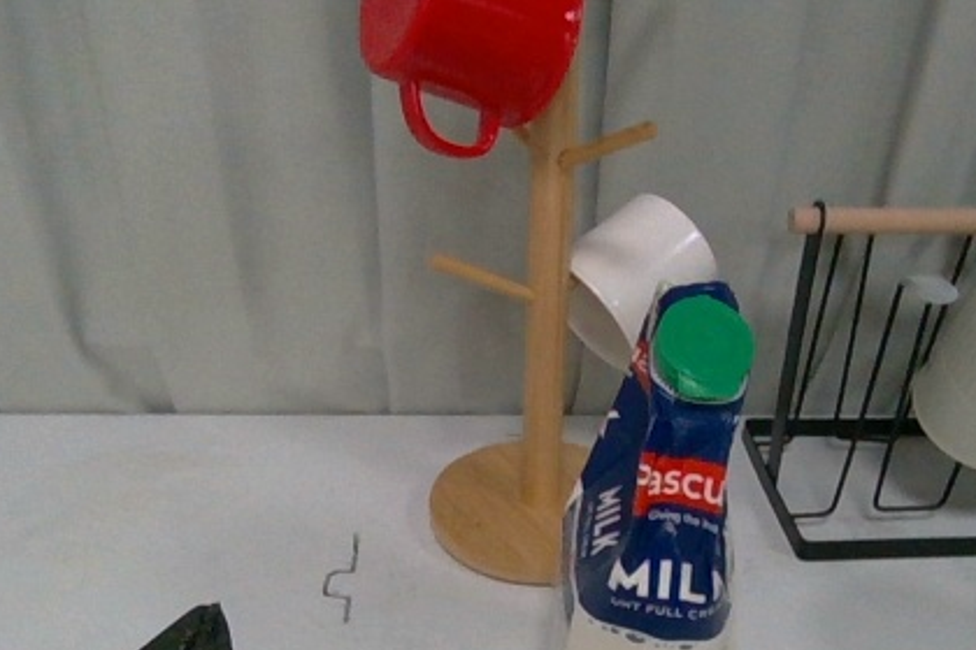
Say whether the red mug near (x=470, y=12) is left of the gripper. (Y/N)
Y
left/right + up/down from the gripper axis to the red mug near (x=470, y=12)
It's 2.3 cm left and 2.7 cm up.
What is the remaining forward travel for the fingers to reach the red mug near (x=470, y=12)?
31.0 cm in the pointing direction.
